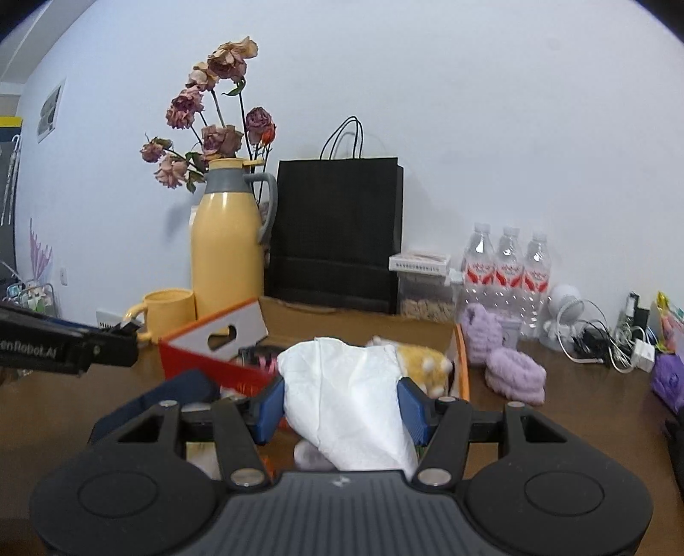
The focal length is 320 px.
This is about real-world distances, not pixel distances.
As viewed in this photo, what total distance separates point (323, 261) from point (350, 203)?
123mm

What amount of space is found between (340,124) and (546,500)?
2.449 ft

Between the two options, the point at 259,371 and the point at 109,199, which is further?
the point at 109,199

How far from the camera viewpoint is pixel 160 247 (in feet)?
2.886

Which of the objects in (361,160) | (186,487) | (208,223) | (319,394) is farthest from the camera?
(361,160)

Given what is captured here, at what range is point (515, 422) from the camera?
75mm

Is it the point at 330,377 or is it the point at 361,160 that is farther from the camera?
the point at 361,160

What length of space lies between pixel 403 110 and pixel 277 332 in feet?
1.742

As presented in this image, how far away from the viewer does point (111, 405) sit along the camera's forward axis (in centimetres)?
29.4

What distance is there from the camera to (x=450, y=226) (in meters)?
0.625

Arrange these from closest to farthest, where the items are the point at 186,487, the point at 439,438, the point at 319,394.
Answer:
1. the point at 186,487
2. the point at 439,438
3. the point at 319,394

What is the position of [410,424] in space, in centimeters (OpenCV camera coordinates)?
(2.4, 4.1, 10.7)

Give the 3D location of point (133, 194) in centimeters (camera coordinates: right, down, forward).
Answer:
(-72.4, -39.2, 87.3)

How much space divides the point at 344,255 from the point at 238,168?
25.4cm

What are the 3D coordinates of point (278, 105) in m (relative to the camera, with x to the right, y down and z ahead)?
(-0.161, -0.502, 0.662)

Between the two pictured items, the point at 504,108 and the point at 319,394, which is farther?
the point at 504,108

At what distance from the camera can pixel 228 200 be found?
49.8 centimetres

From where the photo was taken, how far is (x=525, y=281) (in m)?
0.557

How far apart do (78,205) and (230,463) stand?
157.2 centimetres

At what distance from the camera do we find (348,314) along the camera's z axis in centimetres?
48.3

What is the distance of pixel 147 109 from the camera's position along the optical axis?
2.557 feet

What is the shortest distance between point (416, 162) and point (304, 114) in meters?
0.290

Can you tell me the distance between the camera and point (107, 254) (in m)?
0.980
